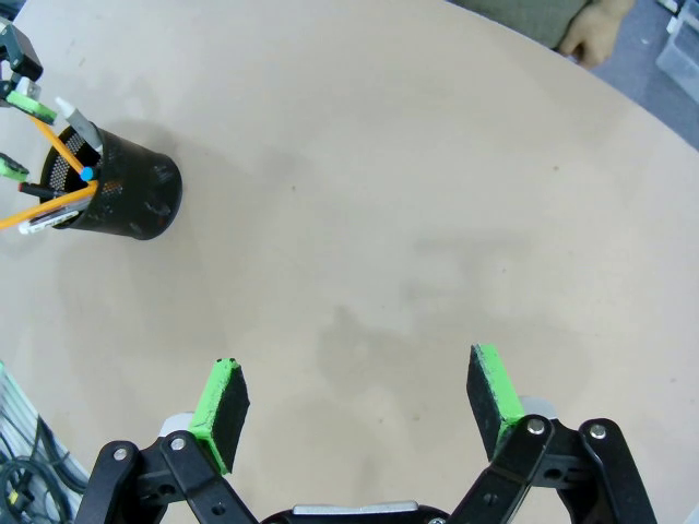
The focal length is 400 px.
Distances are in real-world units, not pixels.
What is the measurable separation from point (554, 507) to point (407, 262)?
23.5cm

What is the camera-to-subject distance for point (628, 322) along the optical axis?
0.245 m

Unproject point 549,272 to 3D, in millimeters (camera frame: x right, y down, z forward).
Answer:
(142, 1, 259)

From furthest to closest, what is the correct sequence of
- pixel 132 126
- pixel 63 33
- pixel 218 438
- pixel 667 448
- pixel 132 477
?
pixel 63 33 → pixel 132 126 → pixel 667 448 → pixel 218 438 → pixel 132 477

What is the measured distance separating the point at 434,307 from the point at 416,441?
0.102 meters

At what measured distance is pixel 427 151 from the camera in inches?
10.94

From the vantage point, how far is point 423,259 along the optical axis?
277 millimetres

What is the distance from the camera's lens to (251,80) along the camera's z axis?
12.11 inches

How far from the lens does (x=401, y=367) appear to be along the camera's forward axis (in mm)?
278

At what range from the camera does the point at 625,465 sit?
7.1 centimetres

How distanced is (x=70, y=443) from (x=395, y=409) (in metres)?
0.378

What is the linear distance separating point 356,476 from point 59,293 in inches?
13.98

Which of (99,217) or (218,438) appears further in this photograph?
(99,217)

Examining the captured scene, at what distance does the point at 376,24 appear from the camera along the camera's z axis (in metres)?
0.287

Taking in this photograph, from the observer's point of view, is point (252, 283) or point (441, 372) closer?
point (441, 372)

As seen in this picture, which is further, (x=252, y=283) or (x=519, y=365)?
(x=252, y=283)

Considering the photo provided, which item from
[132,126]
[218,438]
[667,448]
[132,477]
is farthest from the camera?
[132,126]

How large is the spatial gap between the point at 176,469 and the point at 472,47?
0.328m

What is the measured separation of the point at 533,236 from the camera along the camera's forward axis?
0.262 meters

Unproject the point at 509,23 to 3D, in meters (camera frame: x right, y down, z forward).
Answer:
(0.202, -0.315, 0.406)

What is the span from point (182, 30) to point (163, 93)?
0.075 metres

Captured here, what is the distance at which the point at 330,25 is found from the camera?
11.62 inches

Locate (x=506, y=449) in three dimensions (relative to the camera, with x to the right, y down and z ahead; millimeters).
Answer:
(36, 42, 81)
